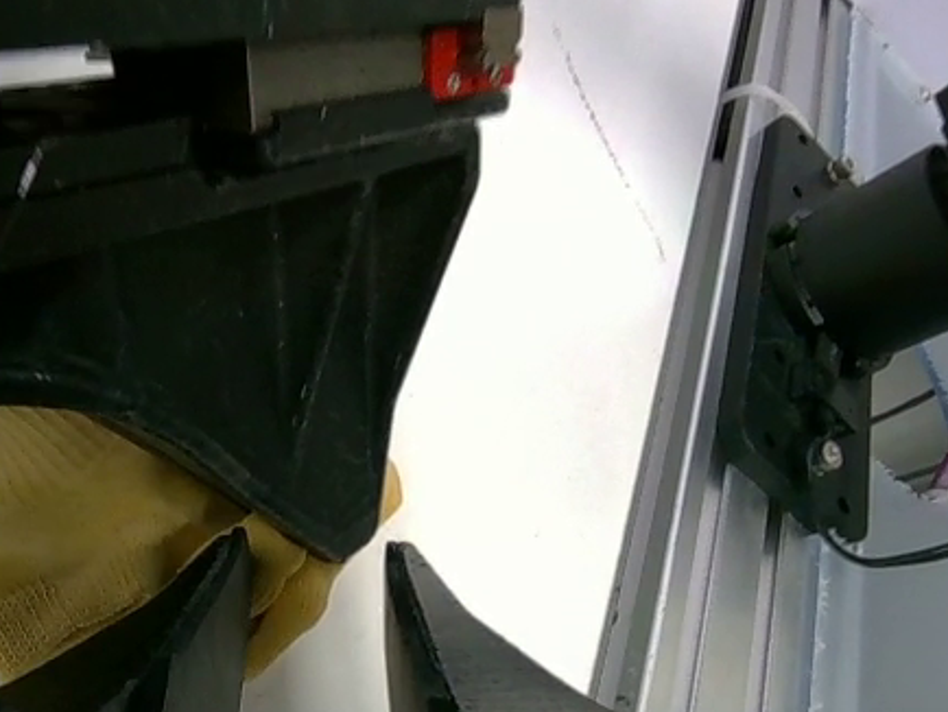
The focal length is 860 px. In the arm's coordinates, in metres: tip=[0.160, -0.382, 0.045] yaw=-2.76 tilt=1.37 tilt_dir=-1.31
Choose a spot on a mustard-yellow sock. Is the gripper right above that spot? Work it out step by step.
Mustard-yellow sock: at (29, 525)
Where the gripper would land: (314, 556)
Offset right in the image ≈ -0.045 m
Offset up in the image ≈ 0.003 m
Image right, in the arm's axes = (cos(yaw), sin(yaw)) = (cos(-2.76), sin(-2.76)) = (-0.928, -0.372)
Image up, in the arm's axes = (-sin(yaw), cos(yaw)) = (0.372, -0.928)
Move = offset right · image right + offset up · image up = -0.045 · (-0.928, -0.372) + 0.003 · (0.372, -0.928) = (0.043, 0.014) m
Goal = tip + move = (0.160, -0.382) + (0.043, 0.014) = (0.203, -0.368) m
Length of the move = √(0.043² + 0.014²) = 0.045 m
Lined up (within 0.02 m)? 0.045 ≥ 0.02, so no
